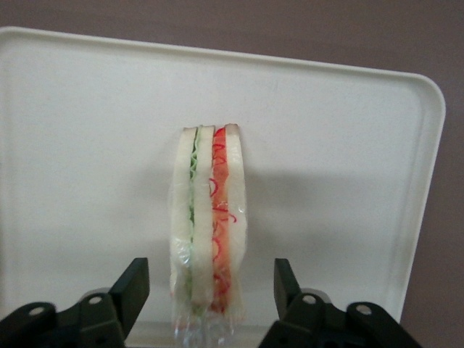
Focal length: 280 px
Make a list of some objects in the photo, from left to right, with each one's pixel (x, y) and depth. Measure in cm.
1. wrapped sandwich: [209, 223]; 18.1 cm
2. white tray: [339, 159]; 25.1 cm

